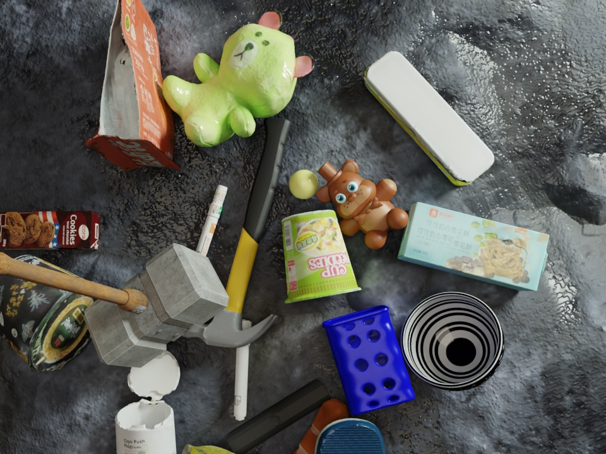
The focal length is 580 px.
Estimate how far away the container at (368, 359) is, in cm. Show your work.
Edge pixels: (355, 311), (385, 407)
True span ≈ 12.7 cm
Span in pixels = √((385 − 355)² + (407 − 311)²) = 101 px
Depth = focal length × true span ÷ span in pixels = 580 × 12.7 ÷ 101 = 72.9 cm
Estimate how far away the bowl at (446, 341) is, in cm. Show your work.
Edge pixels: (401, 341), (504, 341)
True span ≈ 12.9 cm
Span in pixels = 504 − 401 = 103 px
Depth = focal length × true span ÷ span in pixels = 580 × 12.9 ÷ 103 = 72.6 cm
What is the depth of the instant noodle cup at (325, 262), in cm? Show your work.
Edge pixels: (308, 212), (323, 297)
True span ≈ 11.1 cm
Span in pixels = √((323 − 308)² + (297 − 212)²) = 86 px
Depth = focal length × true span ÷ span in pixels = 580 × 11.1 ÷ 86 = 74.9 cm
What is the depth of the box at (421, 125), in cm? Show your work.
Edge pixels: (375, 61), (480, 175)
True span ≈ 21.0 cm
Span in pixels = √((480 − 375)² + (175 − 61)²) = 155 px
Depth = focal length × true span ÷ span in pixels = 580 × 21.0 ÷ 155 = 78.6 cm
